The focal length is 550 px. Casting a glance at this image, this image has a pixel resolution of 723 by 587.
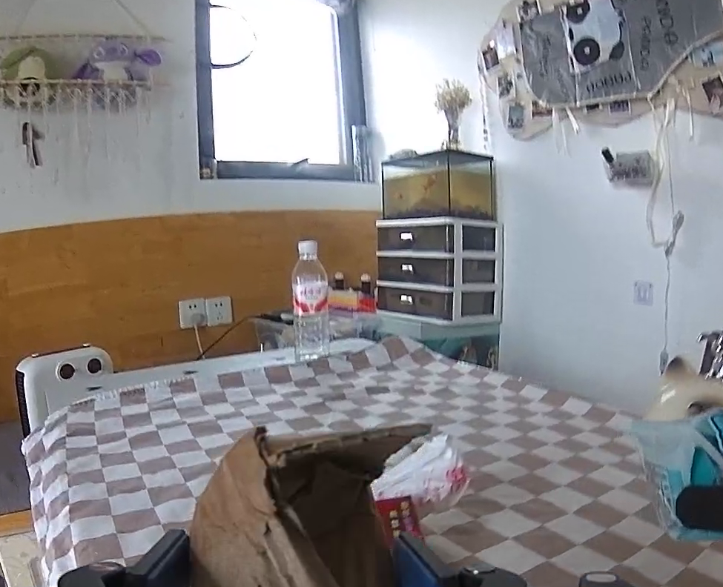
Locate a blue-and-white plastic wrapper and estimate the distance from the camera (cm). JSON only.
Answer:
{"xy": [701, 474], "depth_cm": 19.7}

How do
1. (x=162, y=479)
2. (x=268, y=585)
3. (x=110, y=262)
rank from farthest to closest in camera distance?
(x=110, y=262), (x=162, y=479), (x=268, y=585)

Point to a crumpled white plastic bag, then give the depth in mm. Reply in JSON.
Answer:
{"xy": [423, 470], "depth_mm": 369}

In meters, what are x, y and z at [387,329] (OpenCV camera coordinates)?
(0.073, 0.100, 1.560)

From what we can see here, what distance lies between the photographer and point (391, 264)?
165.0cm

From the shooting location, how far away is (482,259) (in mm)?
1541

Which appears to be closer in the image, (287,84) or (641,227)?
(641,227)

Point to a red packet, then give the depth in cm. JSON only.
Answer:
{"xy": [402, 516], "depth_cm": 33.6}

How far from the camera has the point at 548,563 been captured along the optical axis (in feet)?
1.11

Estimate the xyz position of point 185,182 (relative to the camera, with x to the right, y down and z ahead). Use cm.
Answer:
(-52.6, -35.7, 162.5)

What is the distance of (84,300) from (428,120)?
1.17m

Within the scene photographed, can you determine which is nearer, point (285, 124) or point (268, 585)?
point (268, 585)

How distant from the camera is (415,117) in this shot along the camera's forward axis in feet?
6.02

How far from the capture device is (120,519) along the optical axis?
39.7 cm

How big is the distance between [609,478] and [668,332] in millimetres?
836

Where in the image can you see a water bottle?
(309, 302)

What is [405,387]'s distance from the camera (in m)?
0.81

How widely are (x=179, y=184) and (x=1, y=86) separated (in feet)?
2.09

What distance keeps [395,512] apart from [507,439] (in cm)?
29.5

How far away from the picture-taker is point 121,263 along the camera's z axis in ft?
4.96

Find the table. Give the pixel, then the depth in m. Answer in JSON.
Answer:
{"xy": [538, 458], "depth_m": 0.540}

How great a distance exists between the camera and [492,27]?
1511 mm
